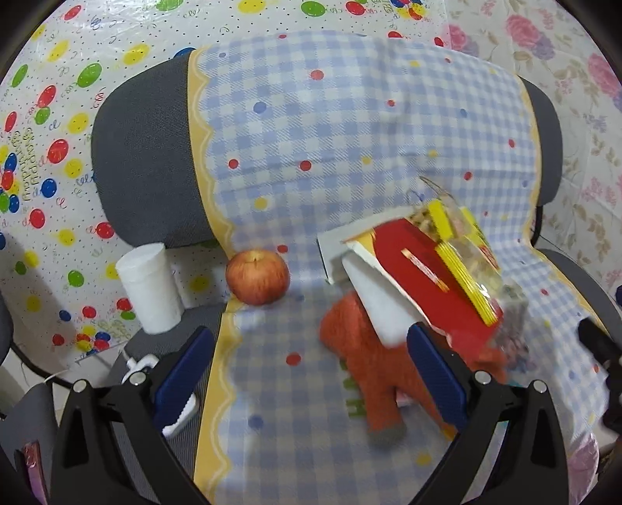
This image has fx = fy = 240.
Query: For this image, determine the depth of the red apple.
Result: Approximately 28.1 centimetres
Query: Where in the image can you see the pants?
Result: Can't see any pants
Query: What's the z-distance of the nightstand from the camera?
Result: Not in the image
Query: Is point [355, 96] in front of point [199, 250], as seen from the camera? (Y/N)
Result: Y
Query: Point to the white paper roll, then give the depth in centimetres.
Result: [149, 288], 24.6 centimetres
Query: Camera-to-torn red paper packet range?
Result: Approximately 18.2 centimetres
